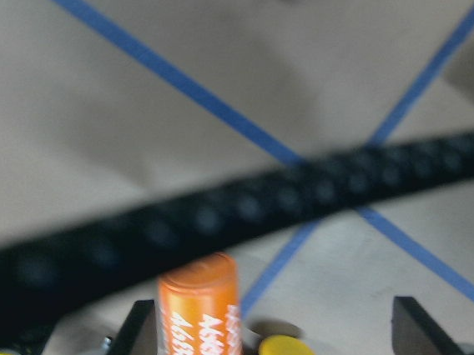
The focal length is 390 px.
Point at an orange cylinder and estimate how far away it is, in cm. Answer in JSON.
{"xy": [199, 292], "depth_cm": 21.8}
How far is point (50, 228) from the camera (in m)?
0.236
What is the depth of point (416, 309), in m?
0.131
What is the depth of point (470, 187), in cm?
26.1
